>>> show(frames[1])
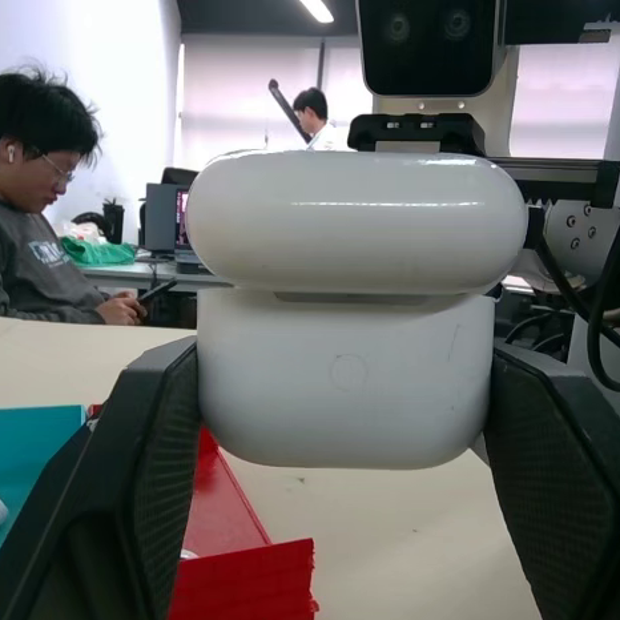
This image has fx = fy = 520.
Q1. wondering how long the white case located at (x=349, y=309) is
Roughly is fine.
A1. 5 centimeters

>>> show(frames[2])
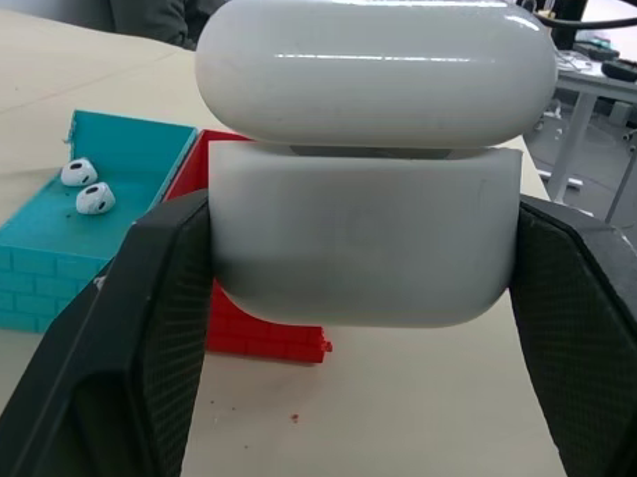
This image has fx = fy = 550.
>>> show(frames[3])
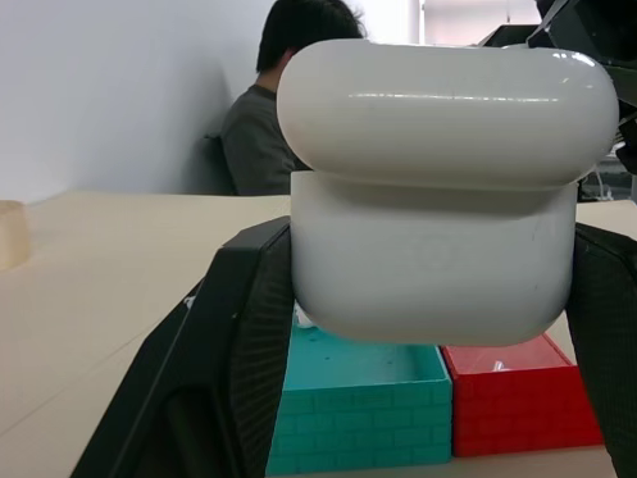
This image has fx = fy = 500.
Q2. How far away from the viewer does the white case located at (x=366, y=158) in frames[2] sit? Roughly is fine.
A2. 8 centimeters

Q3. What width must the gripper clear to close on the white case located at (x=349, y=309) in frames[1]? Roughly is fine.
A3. 3 centimeters

